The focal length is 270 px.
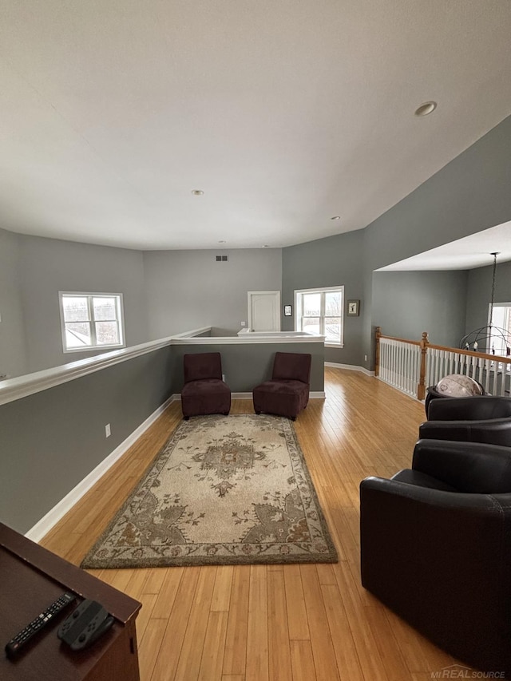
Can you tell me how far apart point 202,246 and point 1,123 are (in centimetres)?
481

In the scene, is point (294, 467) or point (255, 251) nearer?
point (294, 467)

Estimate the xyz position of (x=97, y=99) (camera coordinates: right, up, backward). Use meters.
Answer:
(-1.22, 1.87, -2.09)

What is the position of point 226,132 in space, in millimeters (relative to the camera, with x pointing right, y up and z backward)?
(-272, 1940, -2518)

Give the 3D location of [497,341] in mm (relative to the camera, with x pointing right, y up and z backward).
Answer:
(5241, -17, -5828)

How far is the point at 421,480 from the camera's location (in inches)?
63.4

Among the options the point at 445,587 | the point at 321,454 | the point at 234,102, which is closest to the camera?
the point at 445,587

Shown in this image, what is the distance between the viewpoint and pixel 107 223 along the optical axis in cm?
496

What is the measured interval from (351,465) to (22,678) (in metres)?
2.48

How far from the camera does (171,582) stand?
5.00 feet

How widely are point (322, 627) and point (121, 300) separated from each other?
23.9ft

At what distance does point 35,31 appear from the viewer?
1.59 m

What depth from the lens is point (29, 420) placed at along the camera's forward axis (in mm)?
1747

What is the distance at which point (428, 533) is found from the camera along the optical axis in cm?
114

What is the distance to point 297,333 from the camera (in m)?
4.89

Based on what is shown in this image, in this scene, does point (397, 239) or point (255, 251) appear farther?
point (255, 251)

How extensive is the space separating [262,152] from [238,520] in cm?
340

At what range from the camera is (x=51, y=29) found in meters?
1.58

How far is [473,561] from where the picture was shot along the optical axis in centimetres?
104

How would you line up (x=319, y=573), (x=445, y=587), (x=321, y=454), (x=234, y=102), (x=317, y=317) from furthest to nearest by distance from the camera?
1. (x=317, y=317)
2. (x=321, y=454)
3. (x=234, y=102)
4. (x=319, y=573)
5. (x=445, y=587)

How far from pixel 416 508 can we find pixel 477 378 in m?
3.34

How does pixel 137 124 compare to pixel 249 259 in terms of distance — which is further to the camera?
pixel 249 259

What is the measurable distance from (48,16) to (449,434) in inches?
139
